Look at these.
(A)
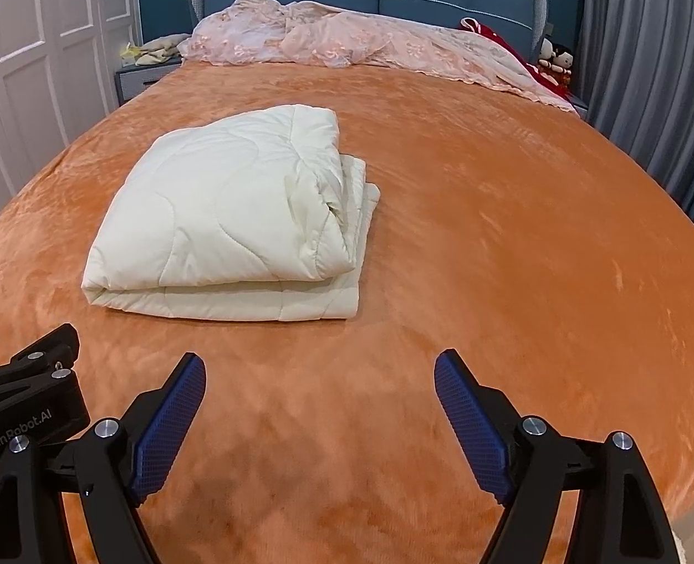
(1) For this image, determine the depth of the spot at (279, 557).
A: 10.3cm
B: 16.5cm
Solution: B
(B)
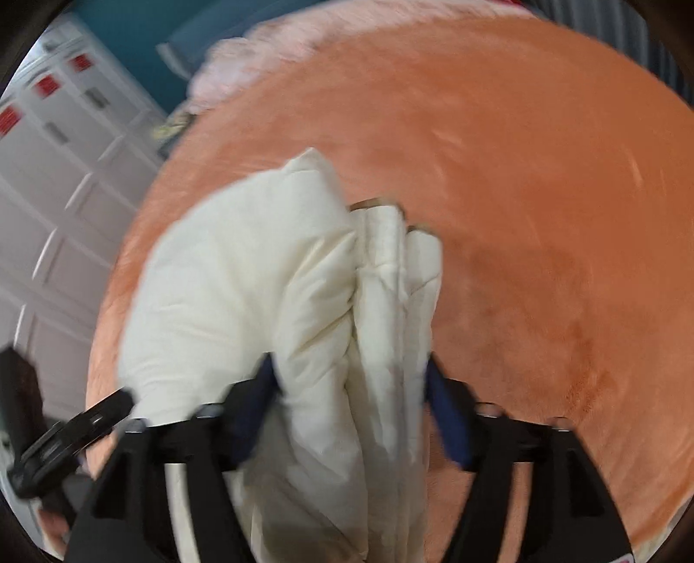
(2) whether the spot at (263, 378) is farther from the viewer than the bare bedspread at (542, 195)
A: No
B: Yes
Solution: A
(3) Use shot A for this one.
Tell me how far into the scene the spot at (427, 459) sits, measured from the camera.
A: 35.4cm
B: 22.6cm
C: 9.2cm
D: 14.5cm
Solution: B
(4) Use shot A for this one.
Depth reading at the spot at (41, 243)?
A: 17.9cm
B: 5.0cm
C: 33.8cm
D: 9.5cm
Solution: C
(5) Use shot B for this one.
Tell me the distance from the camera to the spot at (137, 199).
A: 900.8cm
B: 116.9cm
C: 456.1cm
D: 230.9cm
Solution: B
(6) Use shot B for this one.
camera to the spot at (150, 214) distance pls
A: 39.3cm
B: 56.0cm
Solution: B
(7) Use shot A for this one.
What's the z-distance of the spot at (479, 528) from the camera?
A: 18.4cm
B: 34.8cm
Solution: A
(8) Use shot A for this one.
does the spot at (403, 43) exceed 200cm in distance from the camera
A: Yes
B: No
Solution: B
